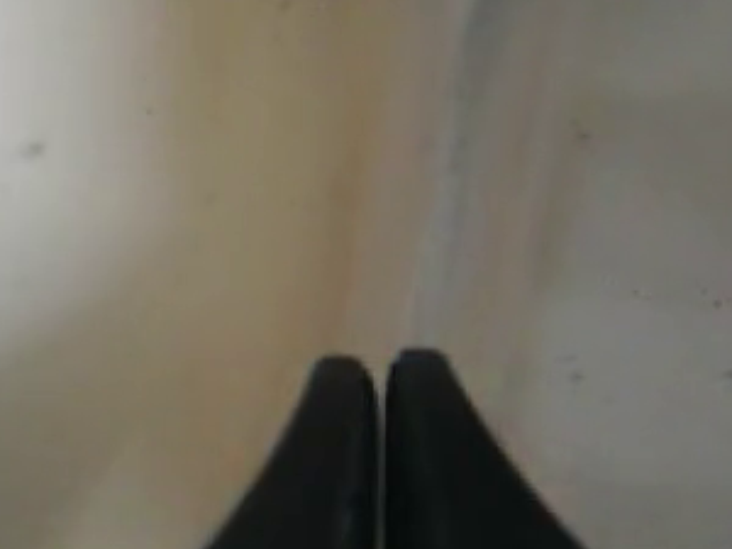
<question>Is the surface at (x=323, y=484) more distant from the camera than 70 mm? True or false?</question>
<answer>true</answer>
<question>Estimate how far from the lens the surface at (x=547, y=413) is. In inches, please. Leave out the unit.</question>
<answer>7.9</answer>
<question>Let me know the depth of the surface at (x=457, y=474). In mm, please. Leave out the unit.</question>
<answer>95</answer>
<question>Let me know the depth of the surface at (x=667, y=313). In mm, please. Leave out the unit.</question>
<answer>189</answer>
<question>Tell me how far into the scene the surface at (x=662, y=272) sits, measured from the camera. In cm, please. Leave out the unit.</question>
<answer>18.7</answer>
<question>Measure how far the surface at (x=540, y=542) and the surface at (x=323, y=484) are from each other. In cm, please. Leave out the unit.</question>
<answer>1.7</answer>
